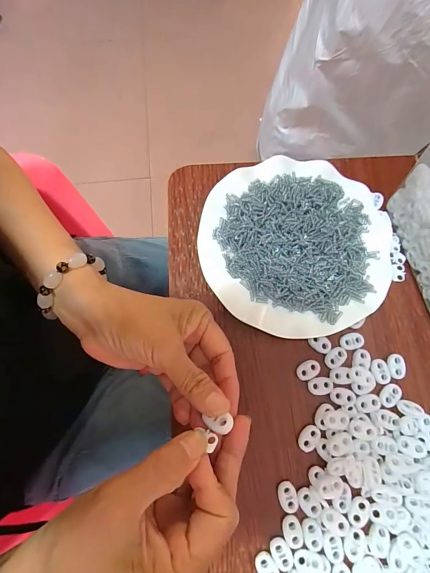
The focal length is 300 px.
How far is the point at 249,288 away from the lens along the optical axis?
294 millimetres

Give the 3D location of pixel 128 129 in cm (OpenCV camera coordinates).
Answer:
(-50.7, -92.5, 176.9)

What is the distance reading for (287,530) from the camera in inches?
9.72

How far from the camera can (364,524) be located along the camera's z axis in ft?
0.805

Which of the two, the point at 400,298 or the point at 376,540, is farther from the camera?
the point at 400,298

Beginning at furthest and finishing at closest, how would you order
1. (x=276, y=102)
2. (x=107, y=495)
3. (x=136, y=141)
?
(x=136, y=141), (x=276, y=102), (x=107, y=495)

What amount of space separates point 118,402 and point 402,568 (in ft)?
1.017

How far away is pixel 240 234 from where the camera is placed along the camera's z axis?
30.2 cm

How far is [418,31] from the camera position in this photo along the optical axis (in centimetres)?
36.7

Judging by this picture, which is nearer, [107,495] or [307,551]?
[107,495]

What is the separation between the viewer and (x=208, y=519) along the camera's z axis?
17.1 centimetres

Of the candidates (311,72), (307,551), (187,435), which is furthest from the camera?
(311,72)

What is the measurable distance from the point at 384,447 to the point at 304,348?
0.340ft

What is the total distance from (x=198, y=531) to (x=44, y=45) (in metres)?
1.863

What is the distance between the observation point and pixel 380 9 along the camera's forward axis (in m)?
0.375

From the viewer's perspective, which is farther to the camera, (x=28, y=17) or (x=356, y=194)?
(x=28, y=17)

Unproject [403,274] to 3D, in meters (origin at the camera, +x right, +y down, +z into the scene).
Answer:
(0.194, -0.012, 0.309)

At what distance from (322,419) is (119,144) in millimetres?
1971

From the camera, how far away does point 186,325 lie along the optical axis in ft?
0.734

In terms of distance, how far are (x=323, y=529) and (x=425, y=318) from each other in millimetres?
217

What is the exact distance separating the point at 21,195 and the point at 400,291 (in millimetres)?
368

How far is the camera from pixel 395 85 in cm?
44.7

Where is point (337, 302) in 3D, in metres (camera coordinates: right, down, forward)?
(0.115, 0.015, 0.283)
